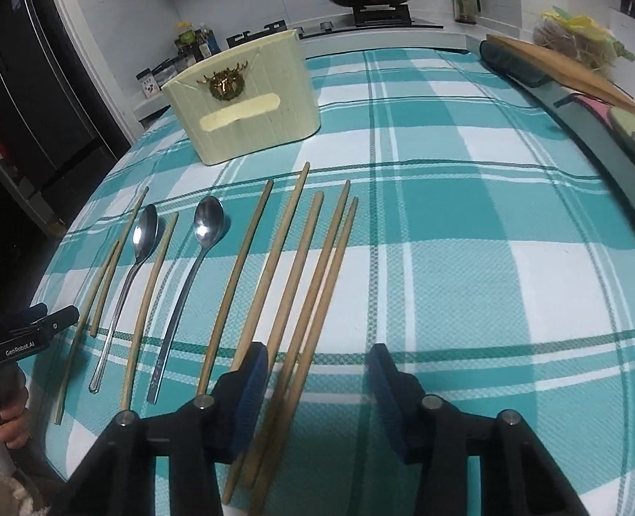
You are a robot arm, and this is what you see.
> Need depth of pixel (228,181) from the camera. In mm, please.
289 millimetres
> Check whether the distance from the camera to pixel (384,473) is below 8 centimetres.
no
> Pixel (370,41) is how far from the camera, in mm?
527 millimetres
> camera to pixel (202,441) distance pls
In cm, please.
5.7 centimetres
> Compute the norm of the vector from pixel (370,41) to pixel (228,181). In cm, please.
57.0 centimetres
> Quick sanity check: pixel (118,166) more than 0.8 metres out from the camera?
no
